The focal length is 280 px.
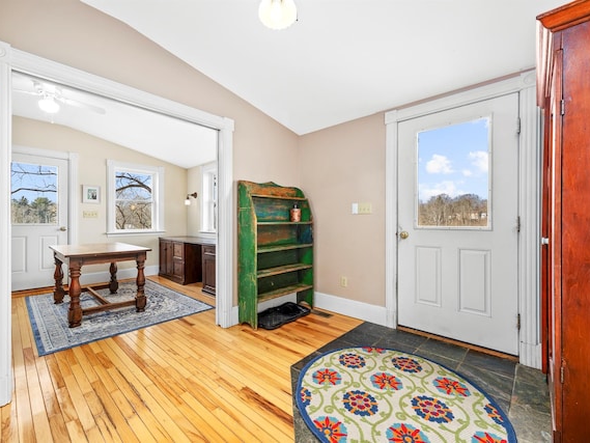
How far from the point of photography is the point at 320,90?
8.81ft

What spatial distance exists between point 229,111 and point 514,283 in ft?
9.67

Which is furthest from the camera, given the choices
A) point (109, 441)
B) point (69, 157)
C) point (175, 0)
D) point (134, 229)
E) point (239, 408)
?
point (134, 229)

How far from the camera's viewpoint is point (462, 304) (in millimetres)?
2429

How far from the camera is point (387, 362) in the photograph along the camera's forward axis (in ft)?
6.97

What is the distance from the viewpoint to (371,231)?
9.62ft

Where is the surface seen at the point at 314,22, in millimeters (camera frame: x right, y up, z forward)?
(134, 1391, 1935)

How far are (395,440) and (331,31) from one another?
2528mm

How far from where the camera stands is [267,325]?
9.14 feet

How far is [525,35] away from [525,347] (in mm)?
2174

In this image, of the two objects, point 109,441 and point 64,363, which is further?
point 64,363

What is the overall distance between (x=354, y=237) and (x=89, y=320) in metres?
2.99

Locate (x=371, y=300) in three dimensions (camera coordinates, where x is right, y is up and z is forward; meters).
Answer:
(0.81, -0.84, 2.95)

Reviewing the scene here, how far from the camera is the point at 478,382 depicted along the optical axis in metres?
1.89

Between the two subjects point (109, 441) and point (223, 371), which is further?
point (223, 371)

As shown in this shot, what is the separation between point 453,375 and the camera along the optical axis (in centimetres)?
197

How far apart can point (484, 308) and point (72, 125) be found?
19.4ft

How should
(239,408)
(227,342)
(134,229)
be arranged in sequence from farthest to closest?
(134,229) > (227,342) > (239,408)

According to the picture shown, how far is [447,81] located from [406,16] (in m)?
0.76

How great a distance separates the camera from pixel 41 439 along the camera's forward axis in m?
1.33

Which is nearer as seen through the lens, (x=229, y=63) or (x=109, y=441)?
(x=109, y=441)

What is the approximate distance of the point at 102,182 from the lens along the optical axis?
4.71 meters

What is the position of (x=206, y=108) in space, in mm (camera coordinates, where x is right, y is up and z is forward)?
(-861, 1097, 2657)
